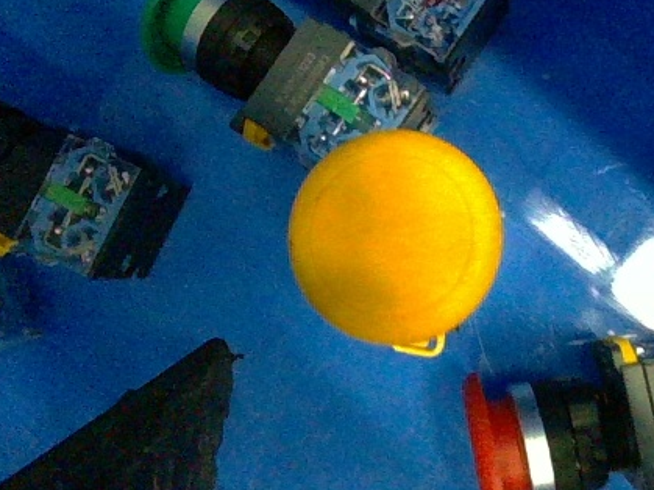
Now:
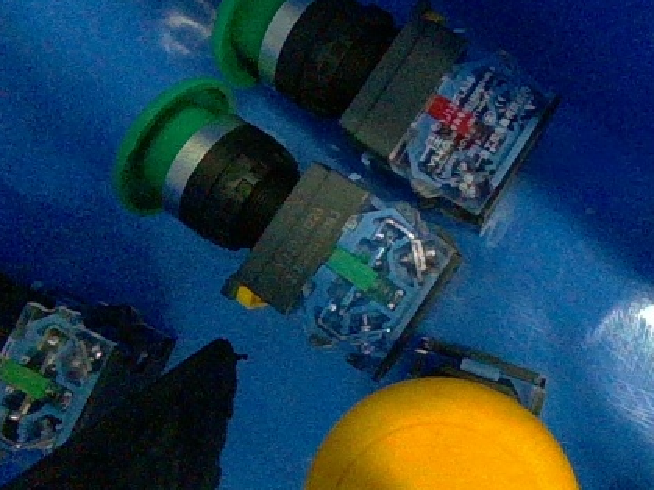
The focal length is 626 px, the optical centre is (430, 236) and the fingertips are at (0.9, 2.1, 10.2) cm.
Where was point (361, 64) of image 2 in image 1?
out of view
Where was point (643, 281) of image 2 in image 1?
[591, 136]
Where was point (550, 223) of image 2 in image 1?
[511, 86]
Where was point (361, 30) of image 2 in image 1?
out of view
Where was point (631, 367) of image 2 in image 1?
[577, 209]
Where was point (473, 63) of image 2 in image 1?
out of view
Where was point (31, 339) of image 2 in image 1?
[72, 165]
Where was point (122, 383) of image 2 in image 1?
[145, 208]
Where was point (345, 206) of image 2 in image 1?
[334, 52]
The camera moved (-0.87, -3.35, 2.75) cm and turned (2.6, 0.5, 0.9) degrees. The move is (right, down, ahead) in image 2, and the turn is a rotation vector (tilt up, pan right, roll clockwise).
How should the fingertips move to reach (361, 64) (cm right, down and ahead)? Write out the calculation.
Same point in image 1: out of view, so can't triangulate
Depth: about 14.3 cm
Right of the camera = (x - centre x) * depth / focal length = (361 - 430) * 14.3 / 626 = -1.6 cm
Down from the camera = (y - centre y) * depth / focal length = (64 - 236) * 14.3 / 626 = -3.9 cm
Offset = (right, down, depth) - fingertips = (-1.6, -3.9, 14.3) - (0.9, 2.1, 10.2) = (-2.5, -6.0, 4.1) cm
Is that point where the fingertips would close? no
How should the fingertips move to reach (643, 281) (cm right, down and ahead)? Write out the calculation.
Same point in image 1: (591, 136)
Lens distortion: small
Corrected for the turn = (591, 136) rotated by (-2.6, -0.5, -0.9) degrees = (583, 163)
Parallax in y = 163 - 281 = -118 px
Pixels from centre = 163 - 236 = -73 px
Depth = (focal length * move down - pixels from centre * move ahead) / parallax = (626 * (-3.35) - (-73) * 2.75) / (-118) = (-2097.1 - (-200.75)) / (-118) = -1896.35 / (-118) = 16.1 cm
Right of the camera = (x - centre x) * depth / focal length = (643 - 430) * 16.1 / 626 = 5.5 cm
Down from the camera = (y - centre y) * depth / focal length = (281 - 236) * 16.1 / 626 = 1.2 cm
Offset = (right, down, depth) - fingertips = (5.5, 1.2, 16.1) - (0.9, 2.1, 10.2) = (4.6, -0.9, 5.9) cm
Is that point where the fingertips would close? no
